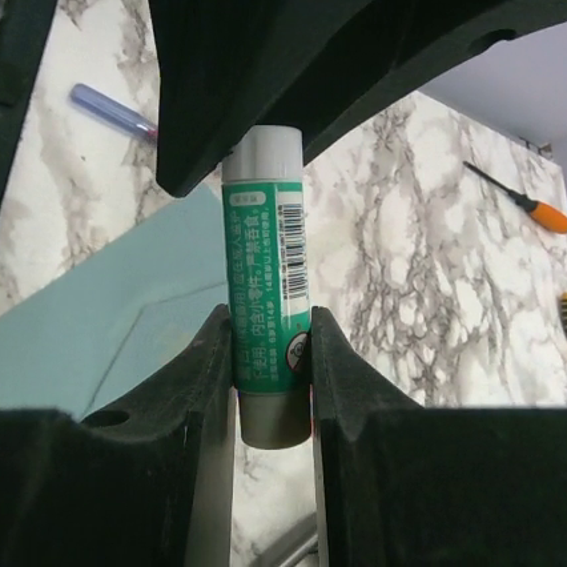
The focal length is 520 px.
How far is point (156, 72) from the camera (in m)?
0.44
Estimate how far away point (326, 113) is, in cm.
12.0
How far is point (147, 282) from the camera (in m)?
0.38
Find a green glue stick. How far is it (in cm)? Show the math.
Location: (262, 168)
Edges: (229, 289), (306, 285)
Span in the image = √((306 − 229)² + (289 − 285)²) = 77 px
Actual span ≈ 1.7 cm
Depth = focal length × actual span / span in the image = 520 × 1.7 / 77 = 11.5 cm
